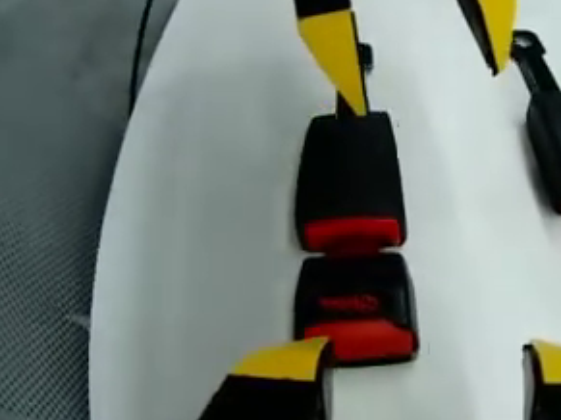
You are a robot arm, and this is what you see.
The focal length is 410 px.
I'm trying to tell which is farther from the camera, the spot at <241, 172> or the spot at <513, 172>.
the spot at <241, 172>
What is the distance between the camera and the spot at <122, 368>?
about 19.5 cm
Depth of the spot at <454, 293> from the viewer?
about 17.1 cm
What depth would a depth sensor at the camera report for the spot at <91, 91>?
about 28.8 cm
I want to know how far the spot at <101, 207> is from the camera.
about 27.8 cm
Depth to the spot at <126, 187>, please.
about 25.4 cm
